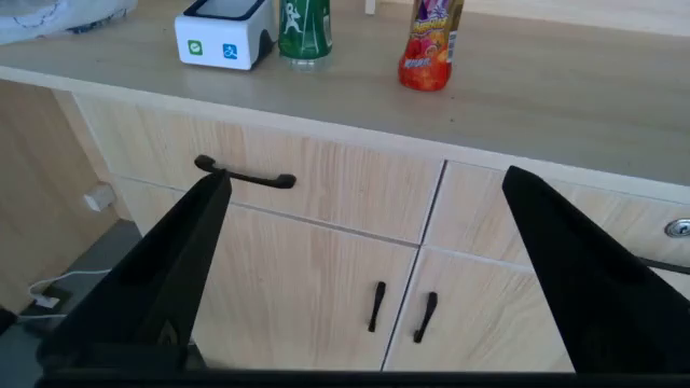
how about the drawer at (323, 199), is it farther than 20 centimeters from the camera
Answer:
yes
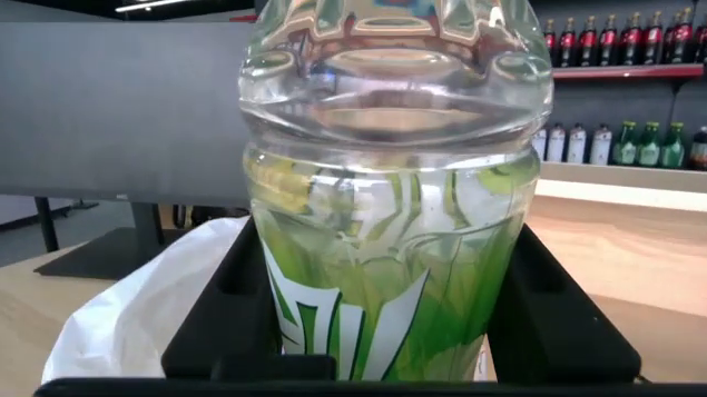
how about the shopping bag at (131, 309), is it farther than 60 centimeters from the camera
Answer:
no
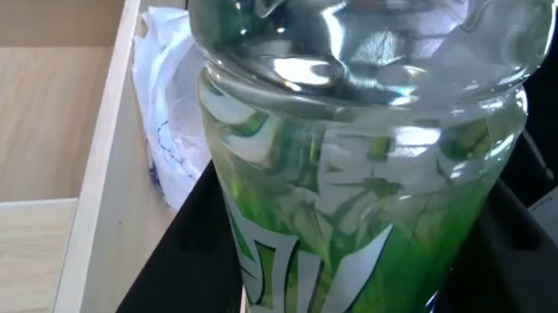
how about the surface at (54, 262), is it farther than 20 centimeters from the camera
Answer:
yes
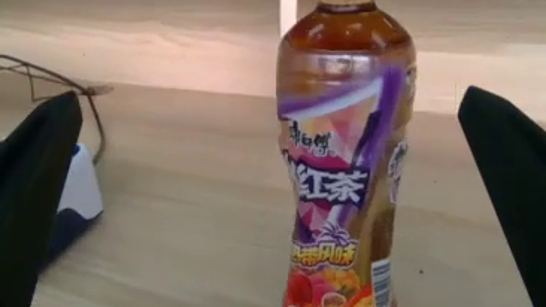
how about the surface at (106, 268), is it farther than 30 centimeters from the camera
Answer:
yes
